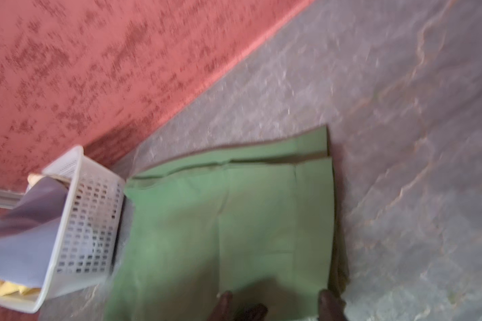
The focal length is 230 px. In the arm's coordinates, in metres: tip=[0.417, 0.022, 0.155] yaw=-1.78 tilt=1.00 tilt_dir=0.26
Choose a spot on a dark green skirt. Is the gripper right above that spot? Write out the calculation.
Dark green skirt: at (232, 231)
Spot straight below the gripper: (363, 291)
Offset right in the picture: about -0.145 m
Offset up in the picture: about 0.059 m
Picture right, in the arm's axes = (cos(yaw), sin(yaw)) = (cos(-1.78), sin(-1.78)) = (-0.208, -0.978)
Picture up, in the arm's axes = (-sin(yaw), cos(yaw)) = (0.978, -0.208)
Move = offset right * picture right + offset up * picture up = -0.145 * (-0.208, -0.978) + 0.059 * (0.978, -0.208) = (0.088, 0.130) m
Target = tip + move = (0.417, 0.022) + (0.088, 0.130) = (0.505, 0.152) m
Distance to move = sqrt(0.088^2 + 0.130^2) = 0.157 m
Lined up (within 0.02 m)? 0.157 >= 0.02, so no
